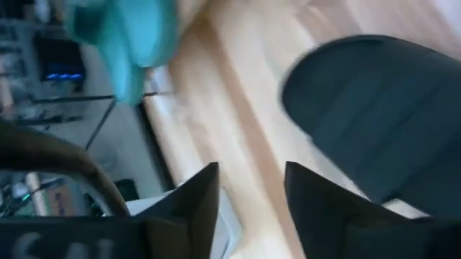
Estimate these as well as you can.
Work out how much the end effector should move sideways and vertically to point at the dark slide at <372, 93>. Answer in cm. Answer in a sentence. Adjust 8.1 cm right and 2.8 cm up.
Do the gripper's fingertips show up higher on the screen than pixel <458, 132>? No.
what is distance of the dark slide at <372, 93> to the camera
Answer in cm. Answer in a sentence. It's about 15.1 cm away.
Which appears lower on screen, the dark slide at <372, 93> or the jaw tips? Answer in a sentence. The jaw tips are lower in the photo.
